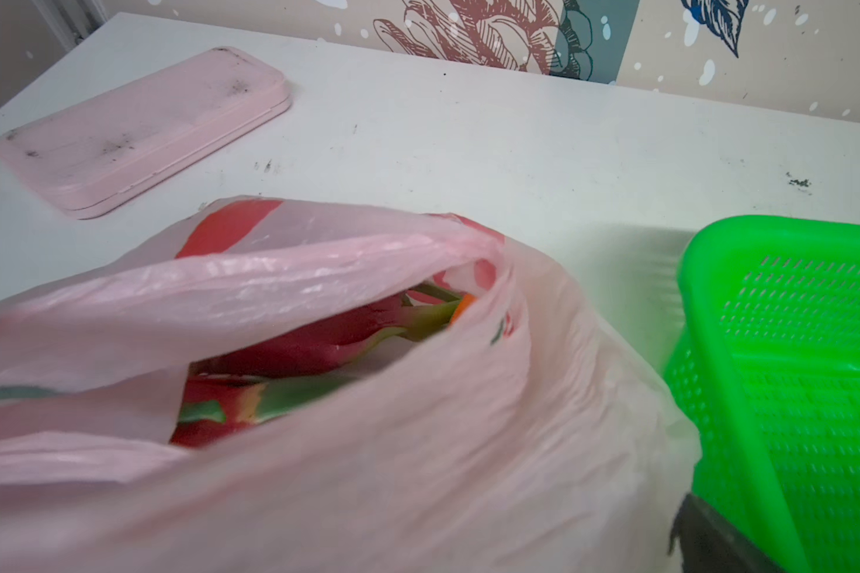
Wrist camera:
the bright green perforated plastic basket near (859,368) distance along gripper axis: 17.8 centimeters
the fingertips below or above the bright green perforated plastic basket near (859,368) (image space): below
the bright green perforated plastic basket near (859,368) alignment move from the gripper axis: right: 28.7 centimeters and down: 9.5 centimeters
